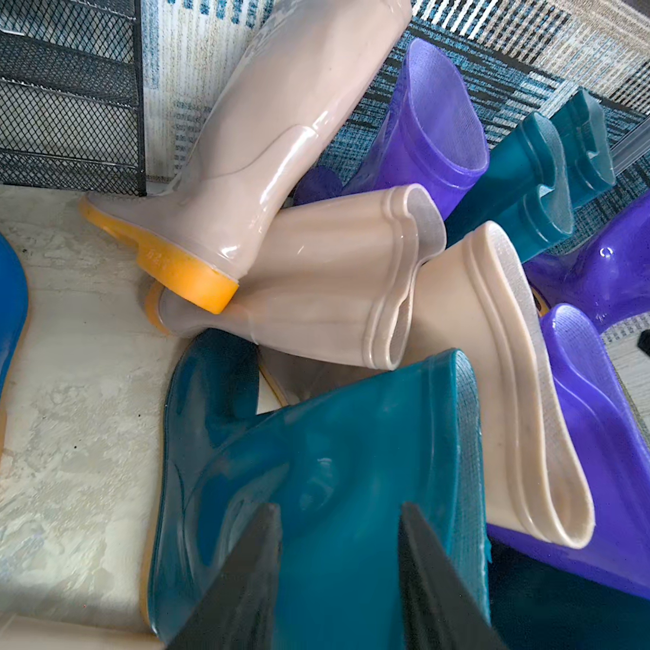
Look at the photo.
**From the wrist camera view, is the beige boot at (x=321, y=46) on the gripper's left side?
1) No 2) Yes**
2)

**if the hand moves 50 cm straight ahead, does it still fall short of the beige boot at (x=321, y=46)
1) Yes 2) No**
2)

